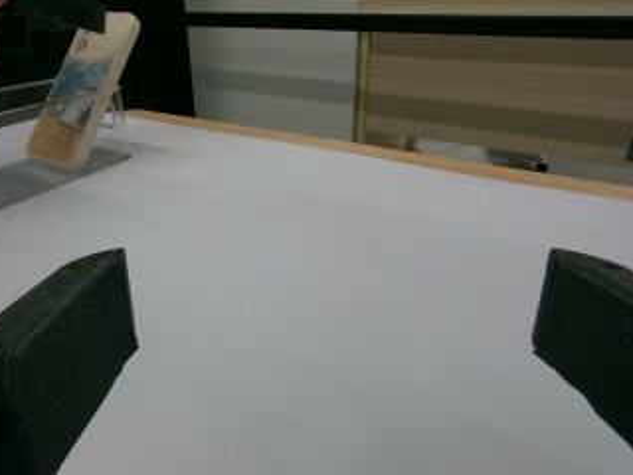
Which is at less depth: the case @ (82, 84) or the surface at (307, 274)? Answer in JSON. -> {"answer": "surface at (307, 274)"}
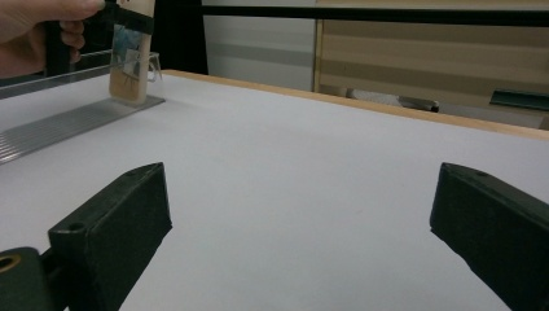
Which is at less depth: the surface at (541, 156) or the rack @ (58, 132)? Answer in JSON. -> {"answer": "surface at (541, 156)"}
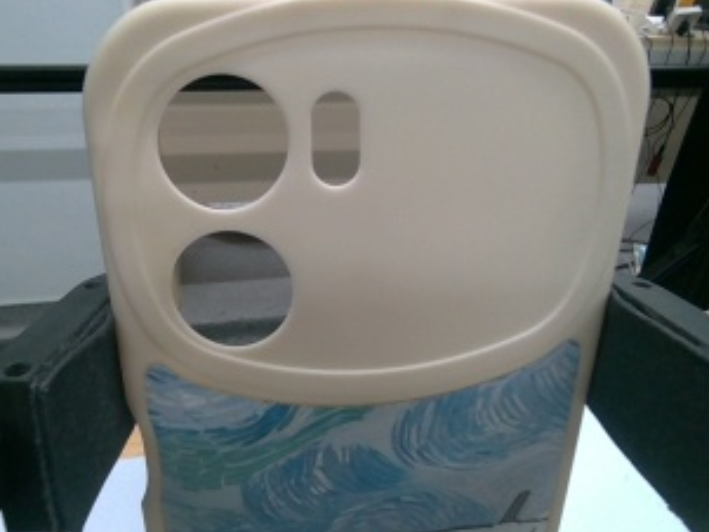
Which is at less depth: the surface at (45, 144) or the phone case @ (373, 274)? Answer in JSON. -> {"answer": "phone case @ (373, 274)"}
